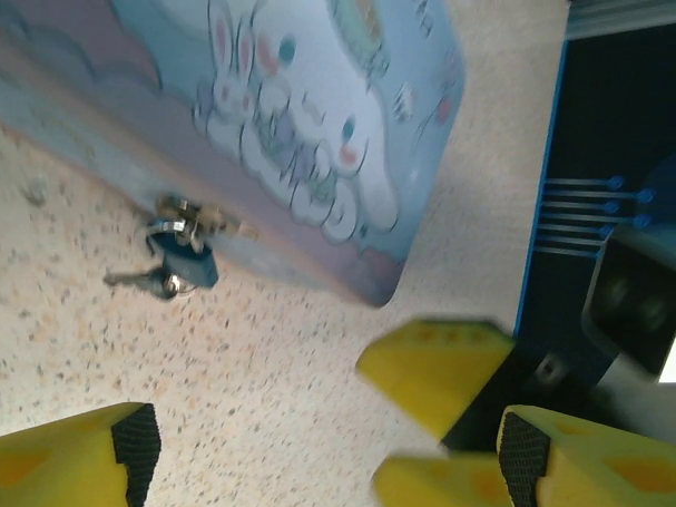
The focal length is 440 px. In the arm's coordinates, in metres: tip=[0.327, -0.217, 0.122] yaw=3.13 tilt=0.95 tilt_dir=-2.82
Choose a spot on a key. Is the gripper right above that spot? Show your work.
Key: pixel (131, 280)
Where the gripper would land: (87, 322)
Offset right in the image: about 0.019 m
Offset up in the image: about 0.013 m
Image right, in the arm's axes = (cos(yaw), sin(yaw)) = (cos(3.13), sin(3.13)) = (-1.000, 0.012)
Image up, in the arm's axes = (-sin(yaw), cos(yaw)) = (-0.012, -1.000)
Move = offset right * image right + offset up * image up = 0.019 * (-1.000, 0.012) + 0.013 * (-0.012, -1.000) = (-0.019, -0.013) m
New position = tip + move = (0.327, -0.217) + (-0.019, -0.013) = (0.308, -0.230) m
Length of the move = sqrt((-0.019)^2 + (-0.013)^2) = 0.023 m
Lined up (within 0.02 m)? 0.023 >= 0.02, so no
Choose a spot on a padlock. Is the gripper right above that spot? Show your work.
Padlock: pixel (188, 262)
Where the gripper would land: (87, 322)
Offset right in the image: about 0.026 m
Offset up in the image: about 0.023 m
Image right, in the arm's axes = (cos(yaw), sin(yaw)) = (cos(3.13), sin(3.13)) = (-1.000, 0.012)
Image up, in the arm's axes = (-sin(yaw), cos(yaw)) = (-0.012, -1.000)
Move = offset right * image right + offset up * image up = 0.026 * (-1.000, 0.012) + 0.023 * (-0.012, -1.000) = (-0.026, -0.023) m
New position = tip + move = (0.327, -0.217) + (-0.026, -0.023) = (0.301, -0.240) m
Length of the move = sqrt((-0.026)^2 + (-0.023)^2) = 0.035 m
Lined up (within 0.02 m)? 0.035 >= 0.02, so no
